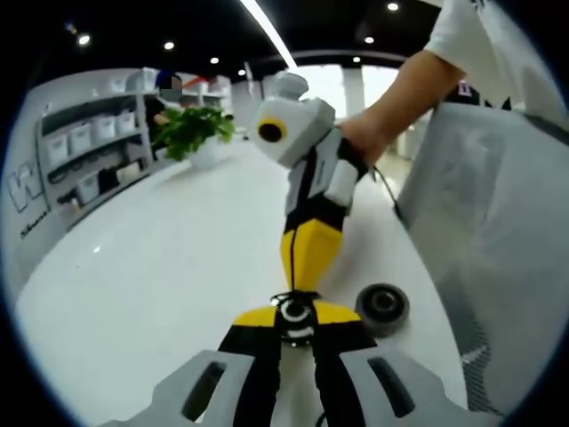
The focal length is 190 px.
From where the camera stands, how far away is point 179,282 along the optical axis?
0.17m

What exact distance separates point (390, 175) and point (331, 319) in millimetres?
3155

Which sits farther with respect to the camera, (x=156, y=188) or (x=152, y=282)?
(x=156, y=188)

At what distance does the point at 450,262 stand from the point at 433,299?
56mm

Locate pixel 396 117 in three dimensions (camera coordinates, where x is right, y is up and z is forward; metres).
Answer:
(0.133, 0.128, 0.189)

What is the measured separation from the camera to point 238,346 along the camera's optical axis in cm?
6.2

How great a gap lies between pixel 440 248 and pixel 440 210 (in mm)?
50

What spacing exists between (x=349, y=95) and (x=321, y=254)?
5.31 meters

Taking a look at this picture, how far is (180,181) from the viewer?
1.977ft

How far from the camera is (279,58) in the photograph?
132.54 inches

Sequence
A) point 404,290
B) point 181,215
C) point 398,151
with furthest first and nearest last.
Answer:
point 398,151 > point 181,215 > point 404,290

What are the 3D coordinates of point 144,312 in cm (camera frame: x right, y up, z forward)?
(-15.2, -9.7, 13.3)

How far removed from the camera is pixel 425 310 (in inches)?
4.53

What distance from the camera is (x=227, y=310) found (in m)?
0.14

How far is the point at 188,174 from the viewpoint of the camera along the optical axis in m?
0.67

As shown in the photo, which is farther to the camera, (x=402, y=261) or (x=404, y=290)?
(x=402, y=261)

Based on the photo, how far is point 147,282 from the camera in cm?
17.3

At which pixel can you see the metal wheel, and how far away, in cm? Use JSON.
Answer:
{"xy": [295, 320], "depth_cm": 11.4}
